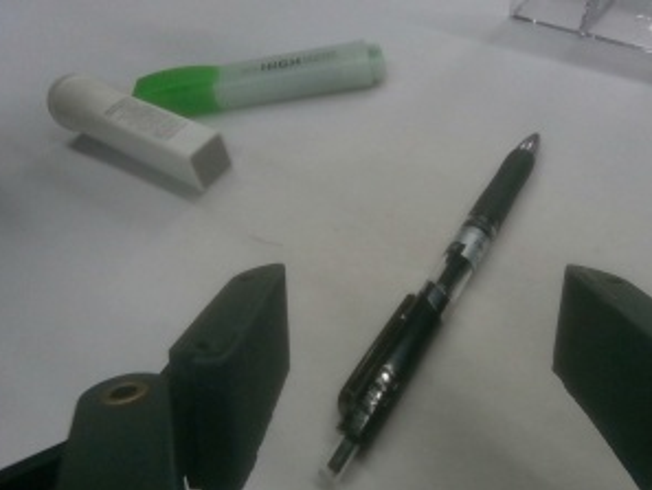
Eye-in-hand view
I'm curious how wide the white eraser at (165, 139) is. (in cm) 2.3
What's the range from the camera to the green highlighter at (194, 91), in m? 0.226
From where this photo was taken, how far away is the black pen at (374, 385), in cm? 13.5
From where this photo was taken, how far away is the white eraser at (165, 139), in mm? 189
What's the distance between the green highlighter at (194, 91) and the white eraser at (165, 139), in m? 0.049
